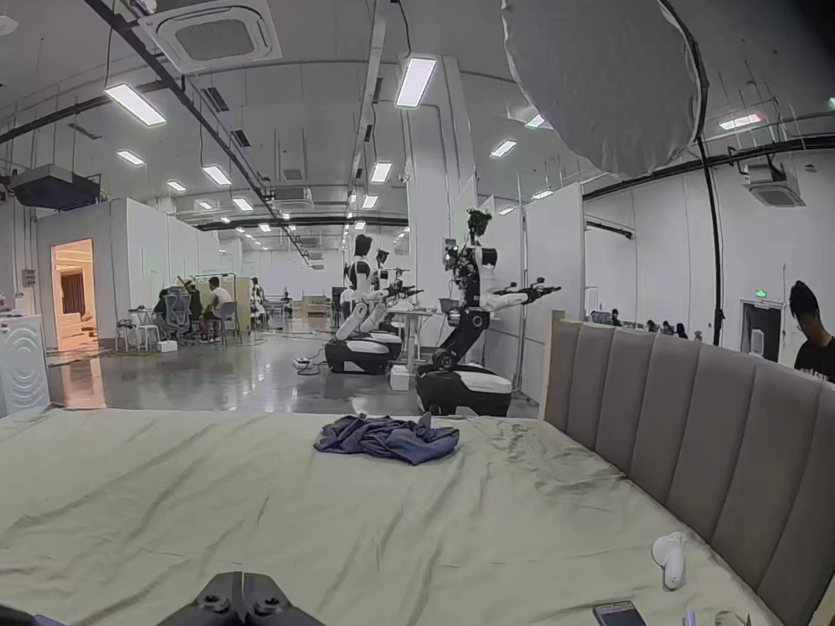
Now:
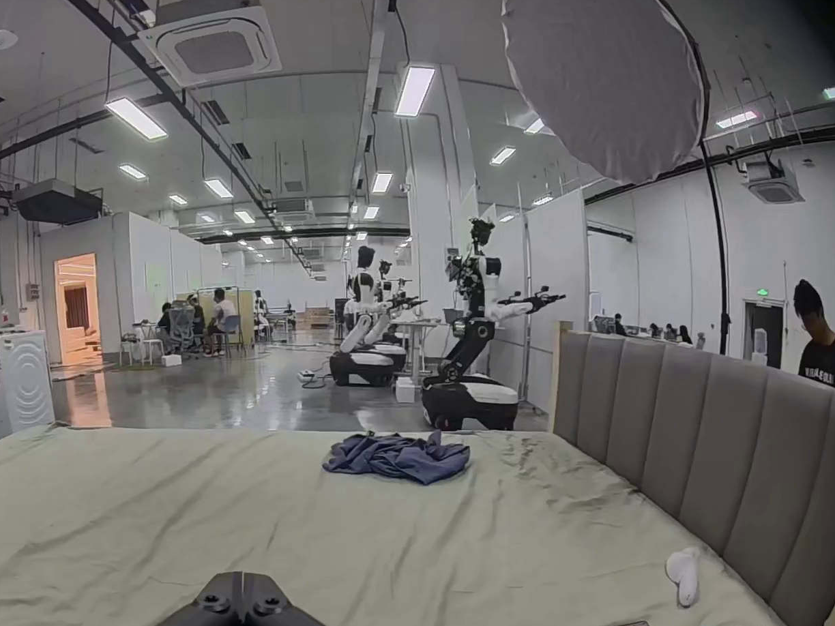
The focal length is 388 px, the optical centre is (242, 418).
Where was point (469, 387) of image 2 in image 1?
[462, 376]
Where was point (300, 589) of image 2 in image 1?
[289, 562]
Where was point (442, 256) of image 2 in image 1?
[439, 246]
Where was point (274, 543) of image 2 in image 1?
[264, 516]
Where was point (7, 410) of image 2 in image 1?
[2, 393]
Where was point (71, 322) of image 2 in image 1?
[68, 307]
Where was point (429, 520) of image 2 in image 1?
[417, 498]
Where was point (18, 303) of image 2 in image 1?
[14, 288]
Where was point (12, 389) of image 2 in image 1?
[8, 373]
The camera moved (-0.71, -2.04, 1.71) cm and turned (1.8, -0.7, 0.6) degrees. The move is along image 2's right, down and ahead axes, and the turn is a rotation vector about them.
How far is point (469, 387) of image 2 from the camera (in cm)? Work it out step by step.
Match in image 1: (462, 376)
Lens distortion: too large to triangulate
Depth ≈ 237.5 cm
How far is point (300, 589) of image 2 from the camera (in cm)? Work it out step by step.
Match in image 1: (289, 562)
Lens distortion: too large to triangulate
Depth ≈ 50.7 cm
